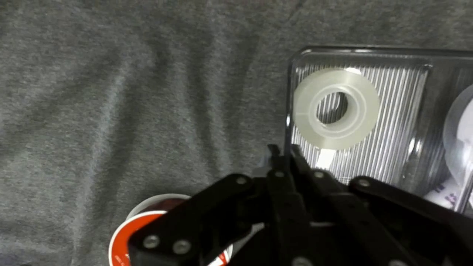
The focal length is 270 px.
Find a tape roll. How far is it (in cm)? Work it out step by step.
Location: (337, 135)
Edge pixels: (293, 107), (378, 110)
Apparent size = sqrt((378 - 293)**2 + (110 - 107)**2) = 85 px
Real size ~ 6.2 cm
Depth = focal length * real size / apparent size = 270 * 6.2 / 85 = 19.7 cm
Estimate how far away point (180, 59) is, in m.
0.194
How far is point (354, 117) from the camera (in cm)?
19.9
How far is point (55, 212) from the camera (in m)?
0.243
